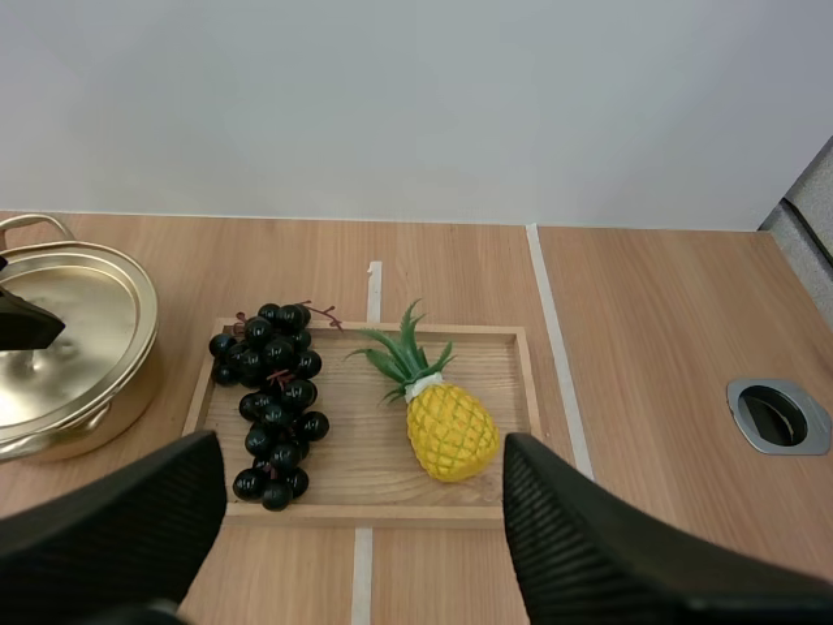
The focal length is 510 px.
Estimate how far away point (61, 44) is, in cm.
38.5
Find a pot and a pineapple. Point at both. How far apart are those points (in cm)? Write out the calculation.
Pot: pixel (73, 393), depth ≈ 32.5 cm
Pineapple: pixel (452, 432), depth ≈ 32.8 cm
Gap across the image ≈ 24.6 cm
Depth gap = 32.8 − 32.5 = 0.3 cm
Straight-line distance = √(gap across the image² + depth gap²) = √(24.6² + 0.3²) = 24.6 cm
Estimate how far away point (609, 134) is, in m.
0.458
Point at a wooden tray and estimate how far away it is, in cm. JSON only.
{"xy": [368, 482], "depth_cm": 36.3}
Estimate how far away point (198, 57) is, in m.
0.393
